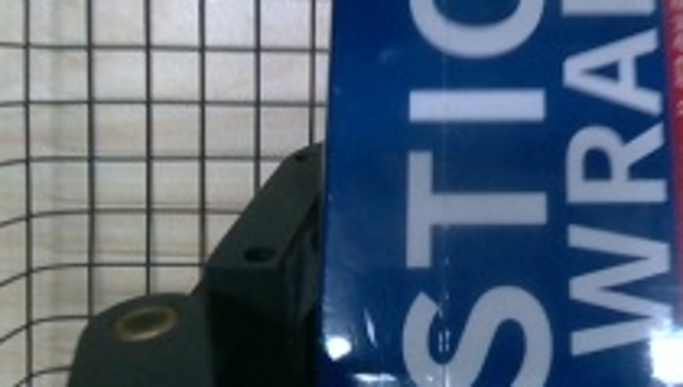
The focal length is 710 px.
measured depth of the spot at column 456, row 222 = 2.8 inches.
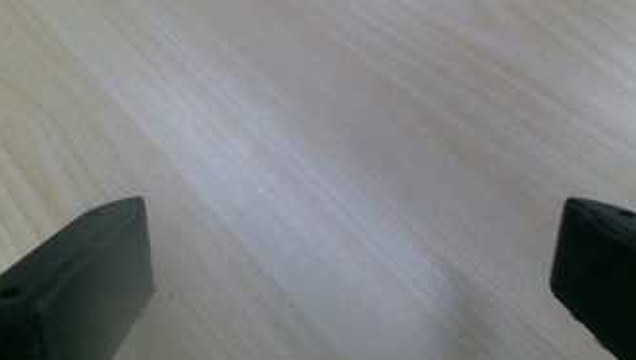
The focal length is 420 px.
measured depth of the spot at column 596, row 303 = 3.2 inches.
